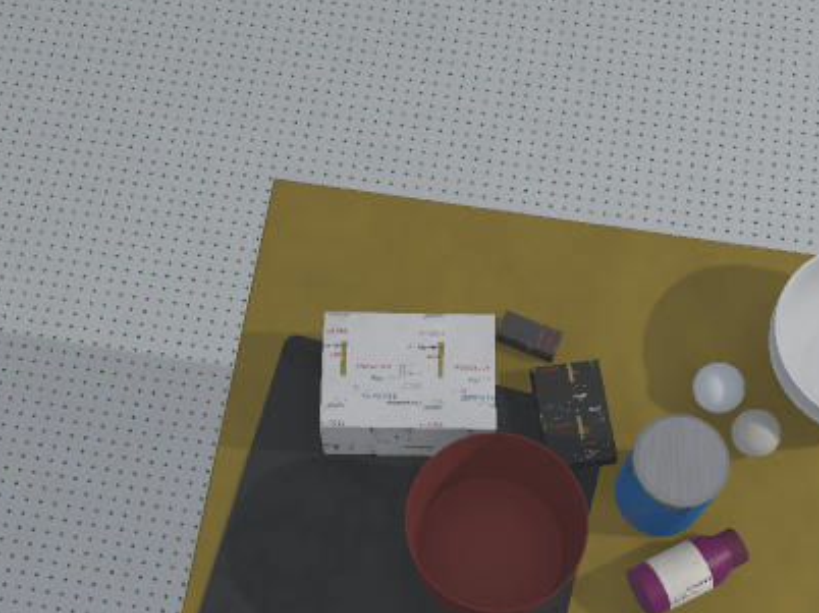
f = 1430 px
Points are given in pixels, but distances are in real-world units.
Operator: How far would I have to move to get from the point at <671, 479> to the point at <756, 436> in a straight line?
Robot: 12.6 centimeters
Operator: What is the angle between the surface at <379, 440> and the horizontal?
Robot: 90 degrees
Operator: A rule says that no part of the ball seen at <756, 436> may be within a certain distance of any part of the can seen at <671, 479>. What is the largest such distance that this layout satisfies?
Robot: 3.8 centimeters
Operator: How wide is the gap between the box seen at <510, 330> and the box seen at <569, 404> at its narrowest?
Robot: 0.9 centimeters
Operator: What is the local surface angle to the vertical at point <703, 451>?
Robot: 90 degrees
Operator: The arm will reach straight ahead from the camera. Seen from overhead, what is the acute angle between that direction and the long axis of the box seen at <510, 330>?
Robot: 68 degrees
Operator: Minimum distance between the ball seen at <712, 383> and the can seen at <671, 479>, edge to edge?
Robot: 4.4 centimeters
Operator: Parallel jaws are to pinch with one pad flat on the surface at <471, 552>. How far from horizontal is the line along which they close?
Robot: 90 degrees
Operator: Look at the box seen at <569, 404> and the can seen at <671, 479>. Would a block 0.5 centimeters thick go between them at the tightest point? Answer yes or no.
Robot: yes
